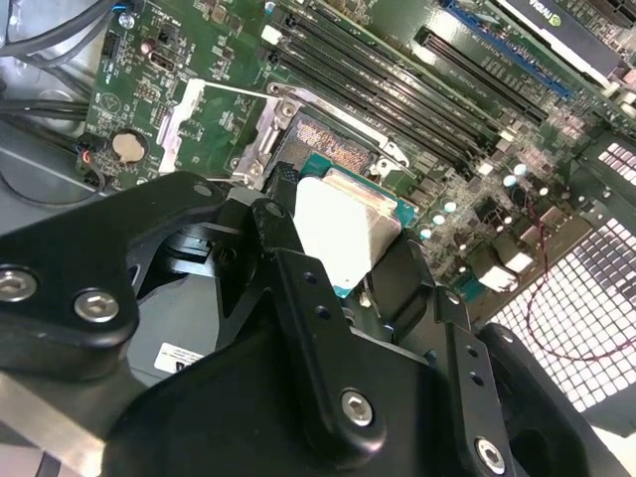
how much deeper in the frame is the cpu cover at (173, 131) than the chip at (343, 224)
A rough figure will do.
Answer:
Just about 0.06 metres.
how much deeper in the frame is the socket at (333, 149) than the spot at (395, 378)
A rough figure will do.
Answer:
Just about 0.17 metres.
how much deeper in the frame is the spot at (172, 72) than the spot at (555, 39)
A rough figure will do.
Answer:
Just about 0.08 metres.
Could you check if the spot at (569, 129) is closer to the camera than 0.1 metres?
Answer:
No.
Depth reading at the spot at (537, 77)? A rough figure will do.
Answer:
Somewhere near 0.22 metres.
